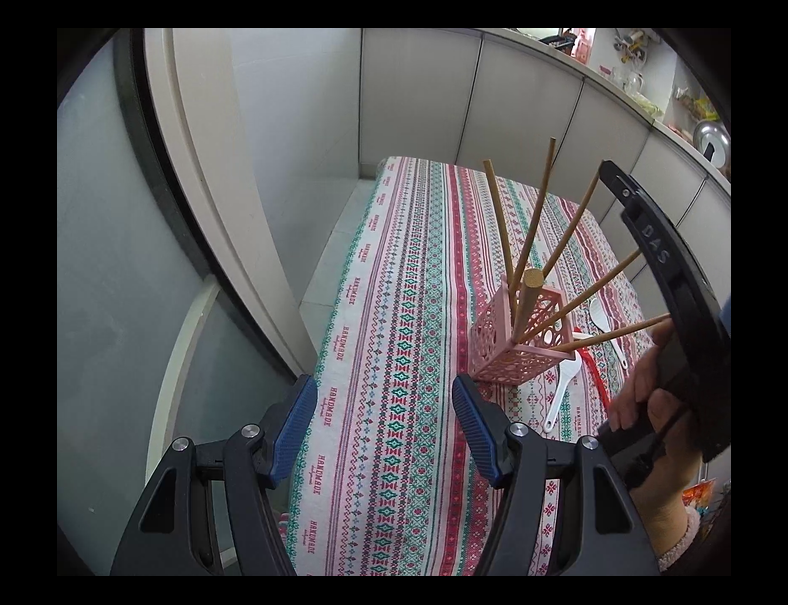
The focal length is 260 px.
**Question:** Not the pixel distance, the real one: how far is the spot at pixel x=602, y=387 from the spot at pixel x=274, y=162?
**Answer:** 0.669 m

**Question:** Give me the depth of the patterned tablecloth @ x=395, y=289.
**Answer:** 0.331 m

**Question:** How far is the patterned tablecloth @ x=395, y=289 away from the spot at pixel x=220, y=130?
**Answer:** 0.266 m

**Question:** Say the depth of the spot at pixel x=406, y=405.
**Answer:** 0.259 m

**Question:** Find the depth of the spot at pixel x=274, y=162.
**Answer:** 0.393 m

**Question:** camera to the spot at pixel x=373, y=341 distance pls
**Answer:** 0.292 m

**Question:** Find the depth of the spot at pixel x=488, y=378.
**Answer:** 0.268 m

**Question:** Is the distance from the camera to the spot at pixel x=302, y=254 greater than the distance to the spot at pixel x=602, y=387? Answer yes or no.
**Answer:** Yes

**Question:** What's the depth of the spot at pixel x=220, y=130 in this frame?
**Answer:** 0.113 m

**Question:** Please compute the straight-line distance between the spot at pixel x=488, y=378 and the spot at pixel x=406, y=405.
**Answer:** 0.097 m

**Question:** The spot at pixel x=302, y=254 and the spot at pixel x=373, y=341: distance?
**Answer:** 0.453 m

